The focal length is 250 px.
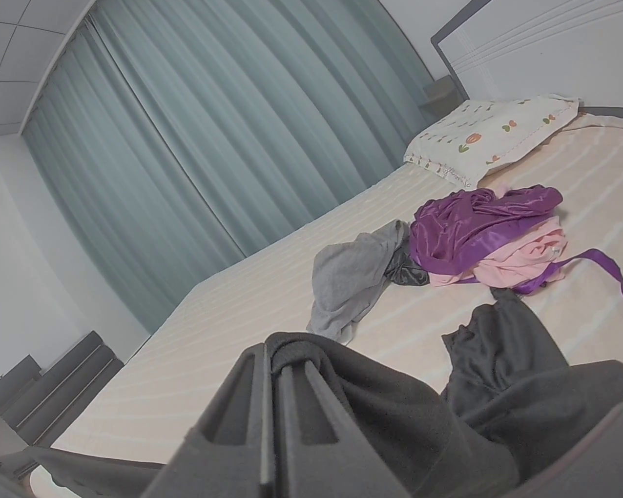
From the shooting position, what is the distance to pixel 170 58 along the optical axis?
1.250 metres

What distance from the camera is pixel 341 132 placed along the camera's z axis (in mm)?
1448

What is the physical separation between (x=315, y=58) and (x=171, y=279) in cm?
205.6

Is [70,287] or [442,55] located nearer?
[442,55]

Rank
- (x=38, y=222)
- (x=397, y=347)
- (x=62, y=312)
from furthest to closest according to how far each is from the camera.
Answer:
(x=62, y=312) > (x=38, y=222) > (x=397, y=347)

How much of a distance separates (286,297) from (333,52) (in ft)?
4.620

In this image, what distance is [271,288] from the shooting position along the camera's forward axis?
888mm

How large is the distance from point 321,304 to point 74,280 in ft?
8.783

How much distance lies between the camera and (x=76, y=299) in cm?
179.2

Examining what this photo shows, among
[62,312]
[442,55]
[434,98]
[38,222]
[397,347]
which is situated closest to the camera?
[397,347]

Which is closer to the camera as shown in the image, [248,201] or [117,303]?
[248,201]

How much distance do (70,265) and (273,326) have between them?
254.3 cm

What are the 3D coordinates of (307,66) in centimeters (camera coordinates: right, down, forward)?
(1.1, -107.6, 128.2)

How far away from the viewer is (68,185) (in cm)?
171.2

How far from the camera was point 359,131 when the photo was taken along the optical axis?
1.440 metres

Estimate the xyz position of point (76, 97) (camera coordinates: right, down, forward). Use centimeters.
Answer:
(-199.5, -127.8, 134.9)

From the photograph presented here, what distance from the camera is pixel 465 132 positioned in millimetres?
715

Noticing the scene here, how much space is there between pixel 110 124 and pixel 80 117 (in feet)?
1.355

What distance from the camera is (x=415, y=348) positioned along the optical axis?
376 millimetres

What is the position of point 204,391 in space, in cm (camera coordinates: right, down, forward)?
(-24.2, 35.2, 53.8)

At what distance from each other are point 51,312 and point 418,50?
372.8cm

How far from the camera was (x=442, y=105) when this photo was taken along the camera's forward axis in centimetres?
120.6

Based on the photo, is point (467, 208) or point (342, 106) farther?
point (342, 106)
